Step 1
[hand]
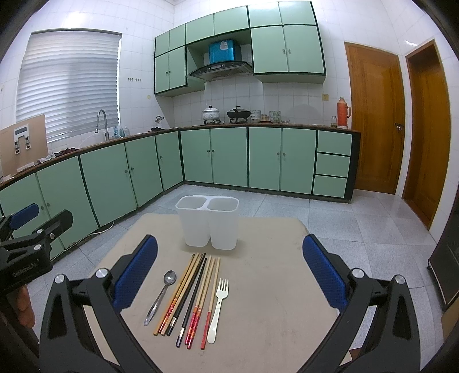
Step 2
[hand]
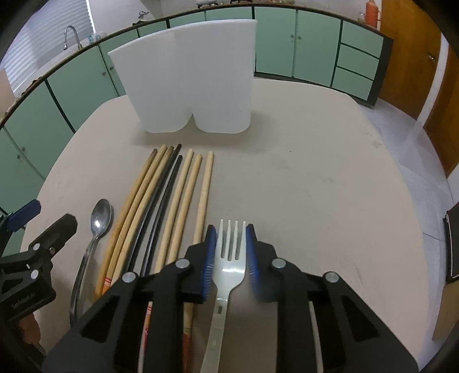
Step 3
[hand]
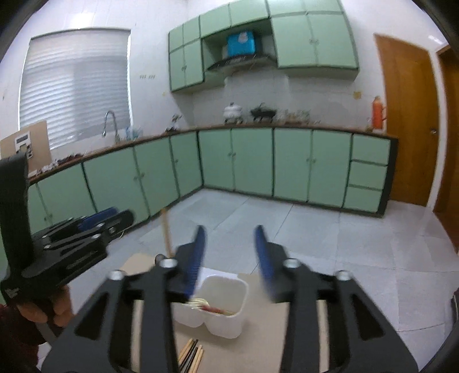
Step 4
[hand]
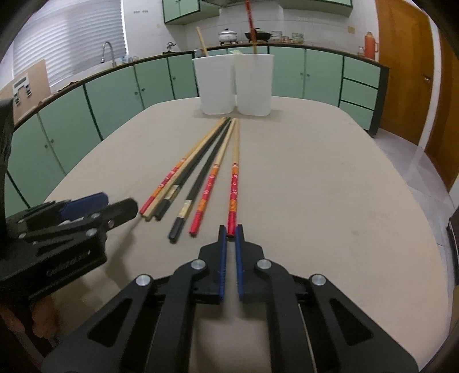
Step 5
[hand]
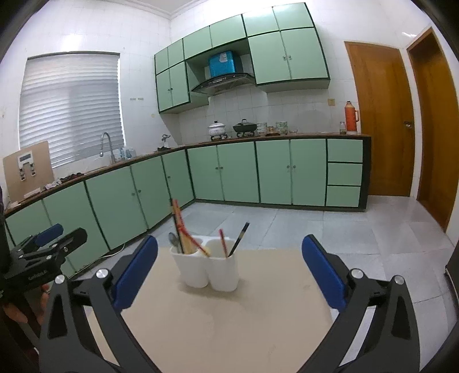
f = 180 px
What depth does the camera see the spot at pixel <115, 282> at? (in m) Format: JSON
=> {"answer_m": 0.07}
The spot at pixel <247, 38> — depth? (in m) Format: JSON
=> {"answer_m": 1.44}
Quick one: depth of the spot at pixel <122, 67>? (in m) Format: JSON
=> {"answer_m": 1.61}
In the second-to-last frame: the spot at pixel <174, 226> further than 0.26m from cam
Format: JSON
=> {"answer": false}
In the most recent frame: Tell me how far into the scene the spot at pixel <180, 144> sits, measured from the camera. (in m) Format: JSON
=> {"answer_m": 2.79}
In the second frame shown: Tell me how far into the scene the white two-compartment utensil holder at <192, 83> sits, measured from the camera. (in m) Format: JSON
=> {"answer_m": 0.15}
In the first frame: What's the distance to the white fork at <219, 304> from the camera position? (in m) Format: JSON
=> {"answer_m": 0.29}
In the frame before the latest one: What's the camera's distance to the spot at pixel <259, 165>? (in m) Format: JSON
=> {"answer_m": 0.19}
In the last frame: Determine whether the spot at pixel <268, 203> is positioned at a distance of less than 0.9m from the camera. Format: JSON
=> {"answer": false}
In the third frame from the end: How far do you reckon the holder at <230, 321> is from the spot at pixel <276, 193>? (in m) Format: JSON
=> {"answer_m": 1.64}
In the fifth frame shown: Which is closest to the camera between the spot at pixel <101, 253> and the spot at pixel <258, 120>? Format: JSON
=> {"answer": "spot at pixel <101, 253>"}
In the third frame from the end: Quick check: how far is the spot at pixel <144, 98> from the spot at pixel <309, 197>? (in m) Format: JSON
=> {"answer_m": 2.22}
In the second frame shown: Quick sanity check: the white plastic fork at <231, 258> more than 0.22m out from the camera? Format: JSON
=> {"answer": false}
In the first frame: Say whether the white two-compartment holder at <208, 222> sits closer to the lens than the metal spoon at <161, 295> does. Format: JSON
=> {"answer": false}
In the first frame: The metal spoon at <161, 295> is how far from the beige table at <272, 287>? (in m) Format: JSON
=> {"answer_m": 0.23}
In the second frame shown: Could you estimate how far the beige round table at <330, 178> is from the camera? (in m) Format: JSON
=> {"answer_m": 0.15}
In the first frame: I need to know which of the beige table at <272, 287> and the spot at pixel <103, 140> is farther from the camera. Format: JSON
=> {"answer": "spot at pixel <103, 140>"}
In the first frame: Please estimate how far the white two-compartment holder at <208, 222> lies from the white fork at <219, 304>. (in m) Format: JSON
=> {"answer_m": 0.20}
